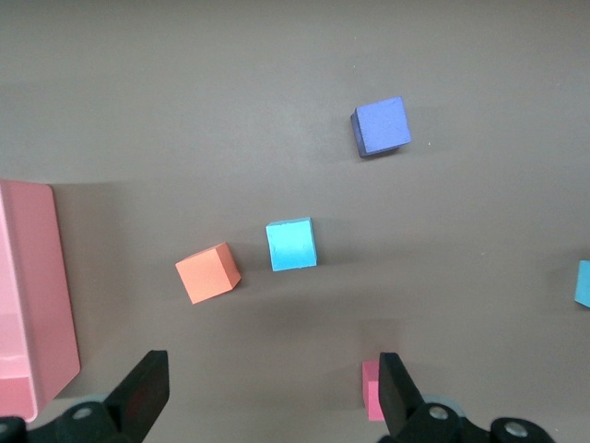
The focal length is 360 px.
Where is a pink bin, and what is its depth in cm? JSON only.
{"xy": [40, 362], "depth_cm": 47.1}
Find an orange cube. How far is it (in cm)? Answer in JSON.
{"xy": [209, 274], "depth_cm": 47.5}
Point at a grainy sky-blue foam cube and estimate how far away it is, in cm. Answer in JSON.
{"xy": [291, 245], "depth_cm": 46.9}
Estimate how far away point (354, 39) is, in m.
0.49
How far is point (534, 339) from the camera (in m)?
0.53
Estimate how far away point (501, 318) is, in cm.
53.2
